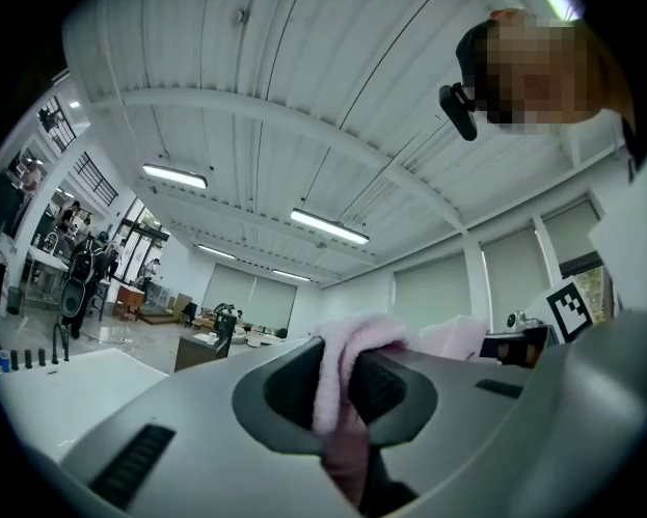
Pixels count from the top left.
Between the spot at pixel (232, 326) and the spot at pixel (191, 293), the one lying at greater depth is the spot at pixel (191, 293).
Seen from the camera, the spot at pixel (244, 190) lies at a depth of 7.3 ft.
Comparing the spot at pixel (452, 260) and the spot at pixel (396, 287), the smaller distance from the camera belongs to the spot at pixel (452, 260).
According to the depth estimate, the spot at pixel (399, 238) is 8.7 ft from the camera.
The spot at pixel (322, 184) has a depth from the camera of 6.3 ft.
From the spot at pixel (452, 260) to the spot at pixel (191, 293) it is 22.7 ft.
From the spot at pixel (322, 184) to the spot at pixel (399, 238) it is 5.5 ft.
